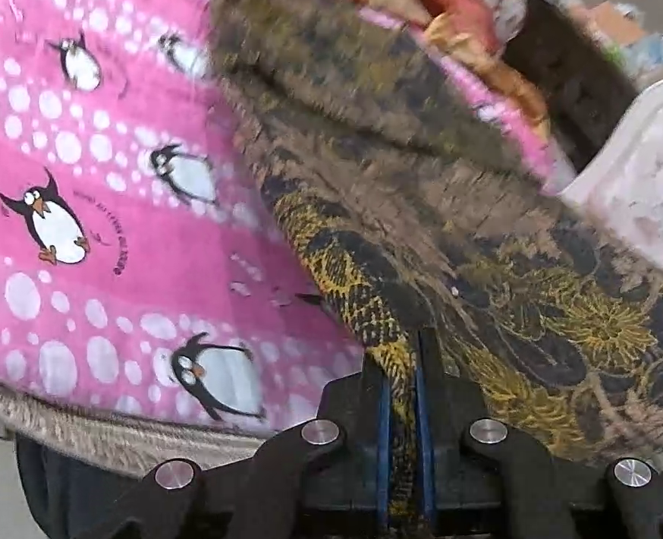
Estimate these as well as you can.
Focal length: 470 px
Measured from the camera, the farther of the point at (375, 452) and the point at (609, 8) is the point at (609, 8).
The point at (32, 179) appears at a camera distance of 8.4in.
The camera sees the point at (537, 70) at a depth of 55.7in.
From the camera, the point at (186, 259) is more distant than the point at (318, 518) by 7.6in.
